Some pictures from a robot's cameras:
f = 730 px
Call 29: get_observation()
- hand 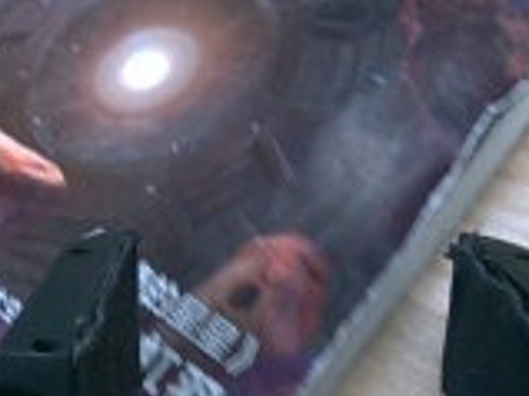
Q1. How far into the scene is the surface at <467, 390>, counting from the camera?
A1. Approximately 3.5 in.

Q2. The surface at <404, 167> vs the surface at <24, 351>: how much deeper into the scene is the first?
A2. 1.4 in behind.

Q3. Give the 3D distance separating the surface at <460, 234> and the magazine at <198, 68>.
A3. Just about 2.1 in.

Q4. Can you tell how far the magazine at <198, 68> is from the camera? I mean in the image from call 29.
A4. 4.9 in from the camera.

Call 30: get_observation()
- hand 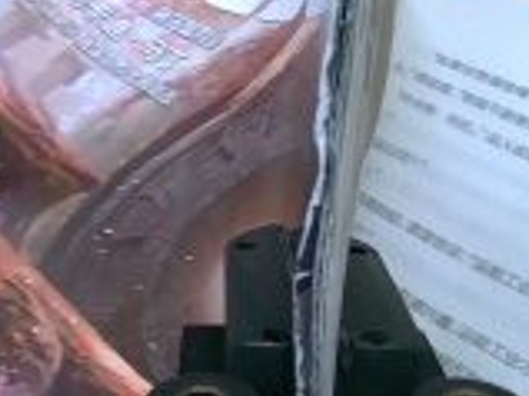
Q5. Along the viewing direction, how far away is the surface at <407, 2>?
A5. Looks like 7.8 in.

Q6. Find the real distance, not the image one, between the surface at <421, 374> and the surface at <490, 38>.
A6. That's roughly 5.0 in.

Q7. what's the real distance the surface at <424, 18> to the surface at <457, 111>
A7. About 1.2 in, straight-line.

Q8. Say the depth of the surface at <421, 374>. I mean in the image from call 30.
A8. The camera is 3.1 in from the surface at <421, 374>.

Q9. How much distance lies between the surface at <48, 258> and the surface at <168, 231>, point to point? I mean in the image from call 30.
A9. Just about 1.1 in.

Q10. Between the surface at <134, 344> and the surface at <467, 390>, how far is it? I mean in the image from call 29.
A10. 1.6 in

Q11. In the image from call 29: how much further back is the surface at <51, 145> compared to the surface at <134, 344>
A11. Looks like 1.3 in.

